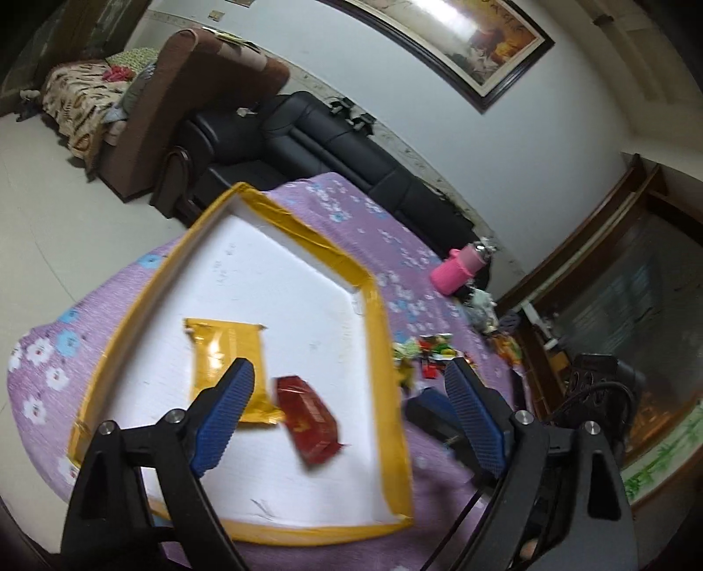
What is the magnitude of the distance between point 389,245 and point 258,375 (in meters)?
0.530

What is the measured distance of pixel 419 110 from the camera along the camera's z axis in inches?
55.75

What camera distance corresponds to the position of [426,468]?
0.252m

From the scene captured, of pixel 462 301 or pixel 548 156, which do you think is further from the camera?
pixel 548 156

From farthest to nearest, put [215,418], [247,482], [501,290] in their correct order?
[501,290], [247,482], [215,418]

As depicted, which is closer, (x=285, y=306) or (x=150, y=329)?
(x=150, y=329)

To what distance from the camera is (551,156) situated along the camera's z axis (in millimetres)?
1360

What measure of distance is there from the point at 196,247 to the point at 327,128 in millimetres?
1428

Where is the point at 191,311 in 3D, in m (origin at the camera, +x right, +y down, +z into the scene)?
(-0.122, 0.017, 0.185)

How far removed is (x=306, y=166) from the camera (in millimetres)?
1372

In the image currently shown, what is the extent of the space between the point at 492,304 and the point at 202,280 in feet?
2.676

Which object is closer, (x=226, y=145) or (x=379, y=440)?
(x=379, y=440)

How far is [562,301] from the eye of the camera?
137.7 cm

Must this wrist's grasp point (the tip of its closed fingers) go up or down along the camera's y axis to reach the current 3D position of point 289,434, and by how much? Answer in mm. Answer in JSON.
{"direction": "down", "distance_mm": 75}

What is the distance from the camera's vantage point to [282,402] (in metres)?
0.183

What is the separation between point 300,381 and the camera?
192 mm

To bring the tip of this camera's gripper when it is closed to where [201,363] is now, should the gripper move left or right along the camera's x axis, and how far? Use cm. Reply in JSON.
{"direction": "left", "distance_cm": 9.4}

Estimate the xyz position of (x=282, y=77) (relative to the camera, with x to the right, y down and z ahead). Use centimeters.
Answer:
(-41.5, -133.9, 127.7)

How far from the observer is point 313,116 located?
1321 millimetres

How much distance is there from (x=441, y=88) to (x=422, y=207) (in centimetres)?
84.9

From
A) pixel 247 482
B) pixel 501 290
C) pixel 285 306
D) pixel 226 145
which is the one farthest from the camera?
pixel 501 290

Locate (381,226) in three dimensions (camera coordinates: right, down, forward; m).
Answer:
(0.089, -0.171, 0.713)

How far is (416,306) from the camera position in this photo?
0.500 metres

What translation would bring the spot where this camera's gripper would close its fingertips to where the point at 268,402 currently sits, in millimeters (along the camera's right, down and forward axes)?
(-54, 42, 37)

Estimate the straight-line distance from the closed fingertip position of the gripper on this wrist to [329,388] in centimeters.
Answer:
12.7

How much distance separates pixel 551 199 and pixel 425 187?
1037 millimetres

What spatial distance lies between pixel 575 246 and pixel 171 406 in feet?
7.106
